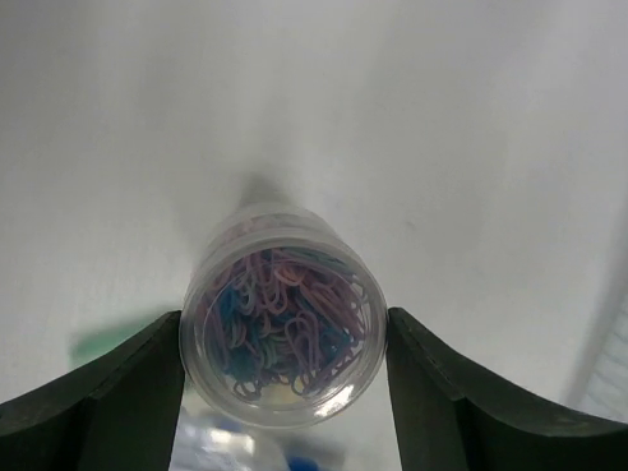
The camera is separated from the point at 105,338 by 8.6 inches.
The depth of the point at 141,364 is 4.1 inches.
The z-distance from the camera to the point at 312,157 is 9.0 inches.
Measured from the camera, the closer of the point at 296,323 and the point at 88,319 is the point at 296,323.
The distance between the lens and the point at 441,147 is 9.6 inches.
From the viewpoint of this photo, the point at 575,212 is 10.8 inches away.
